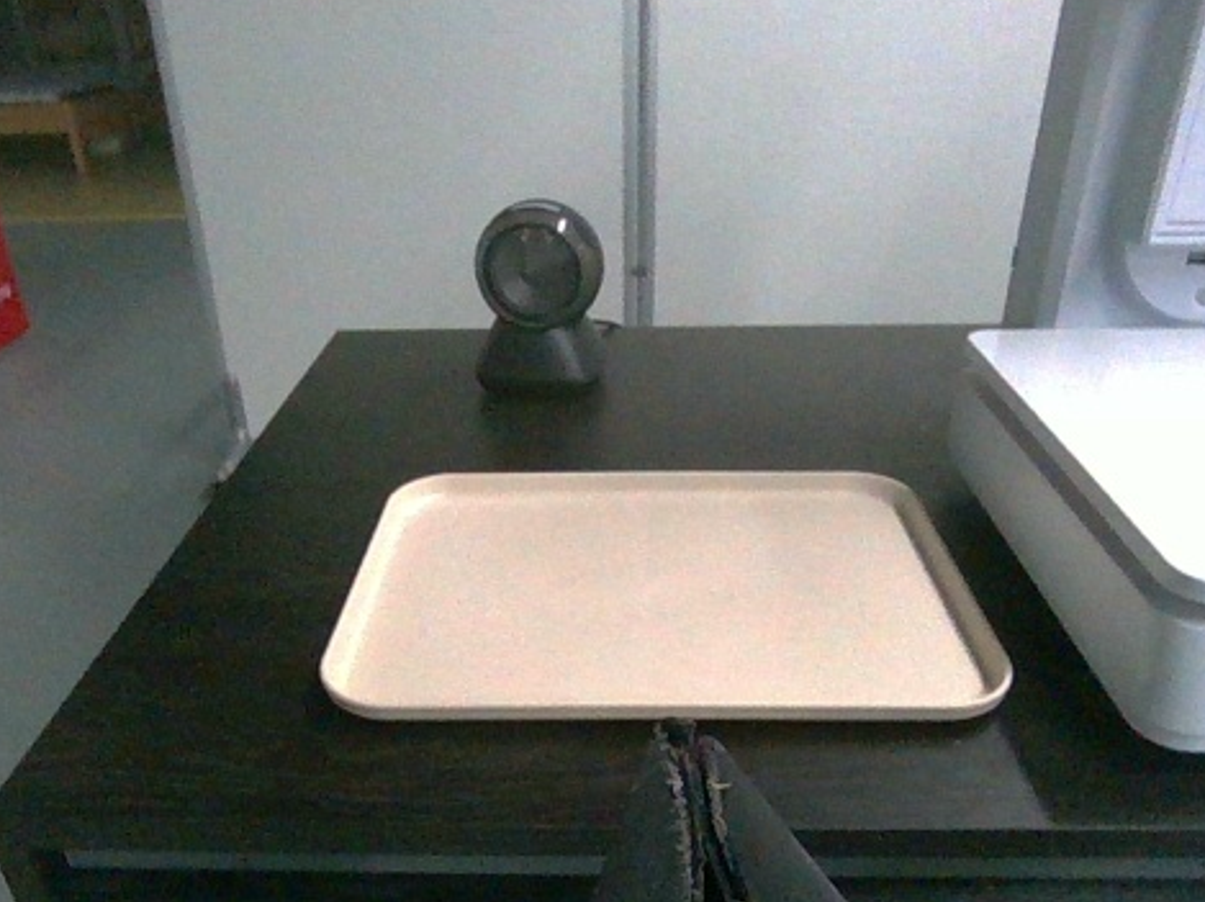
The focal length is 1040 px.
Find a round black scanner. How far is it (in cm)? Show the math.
Position in the image: (543, 294)
Endpoints: (538, 201), (538, 391)
Span in the image = 391 - 201 = 190 px
True span ≈ 13.3 cm
Depth = focal length · true span / span in the image = 1040 · 13.3 / 190 = 72.8 cm
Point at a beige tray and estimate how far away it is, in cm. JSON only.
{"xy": [669, 592], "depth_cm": 52.8}
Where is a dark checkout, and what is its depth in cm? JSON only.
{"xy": [258, 664], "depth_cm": 48.4}
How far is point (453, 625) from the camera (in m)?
0.508
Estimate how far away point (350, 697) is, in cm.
44.0
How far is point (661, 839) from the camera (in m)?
0.084
